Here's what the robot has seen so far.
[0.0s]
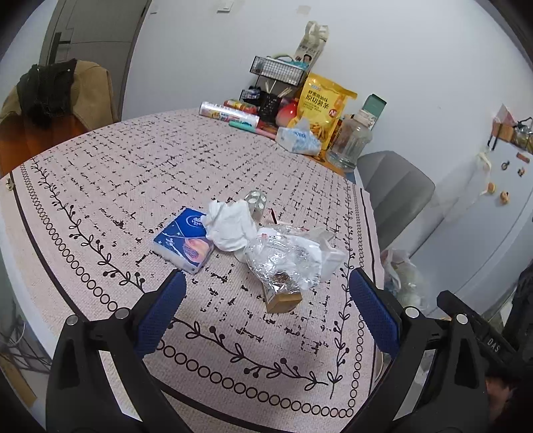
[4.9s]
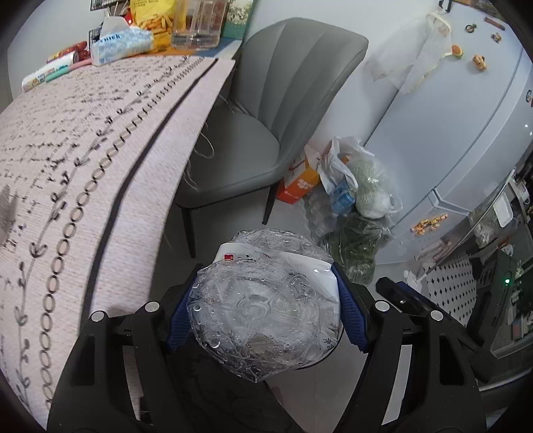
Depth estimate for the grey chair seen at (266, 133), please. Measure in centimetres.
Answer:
~70.0 cm
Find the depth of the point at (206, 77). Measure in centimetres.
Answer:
~23.5 cm
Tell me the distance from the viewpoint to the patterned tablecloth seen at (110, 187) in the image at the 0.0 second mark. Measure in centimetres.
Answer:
~23.2 cm
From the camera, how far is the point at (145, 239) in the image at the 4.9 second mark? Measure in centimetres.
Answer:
~9.9 cm
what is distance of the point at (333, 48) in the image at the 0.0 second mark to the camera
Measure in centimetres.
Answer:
~75.8 cm
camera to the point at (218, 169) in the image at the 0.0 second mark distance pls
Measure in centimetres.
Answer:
~37.3 cm
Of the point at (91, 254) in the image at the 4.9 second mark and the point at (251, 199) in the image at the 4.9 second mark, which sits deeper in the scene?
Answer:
the point at (251, 199) in the image at the 4.9 second mark
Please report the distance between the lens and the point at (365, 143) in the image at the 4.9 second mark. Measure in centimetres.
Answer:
~100.2 cm
